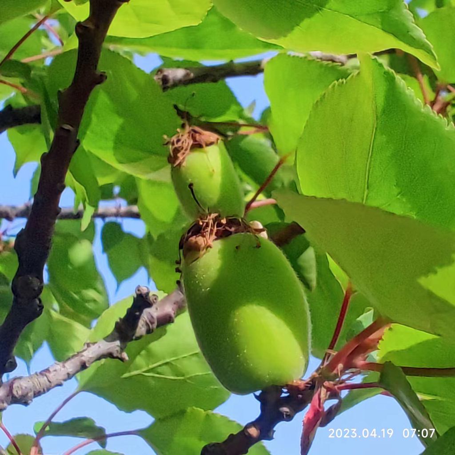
Compute the depth of the dried flower remnant on fruit at (x=188, y=143) in camera coordinates. A rough figure will do. ~167 mm
distance camera the green leaf at (x=199, y=41)
A rough figure will do. ~184 mm
How far from the camera would you say the shaded leaf at (x=295, y=94) is? A rough figure will do. ~180 mm
Depth to the thin twig at (x=341, y=316), please. A rough figure will do. ~168 mm
